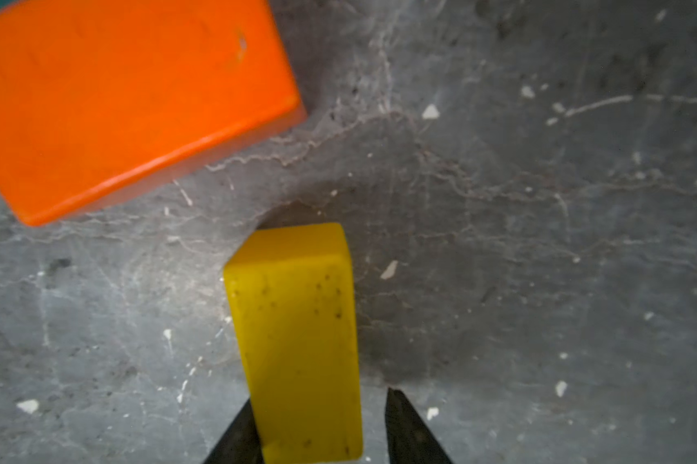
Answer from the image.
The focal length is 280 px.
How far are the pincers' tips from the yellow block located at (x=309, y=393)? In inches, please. About 1.2 in.
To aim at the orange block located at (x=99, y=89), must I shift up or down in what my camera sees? Up.
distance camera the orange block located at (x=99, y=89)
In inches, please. About 1.8 in.
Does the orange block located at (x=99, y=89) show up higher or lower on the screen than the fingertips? Higher.
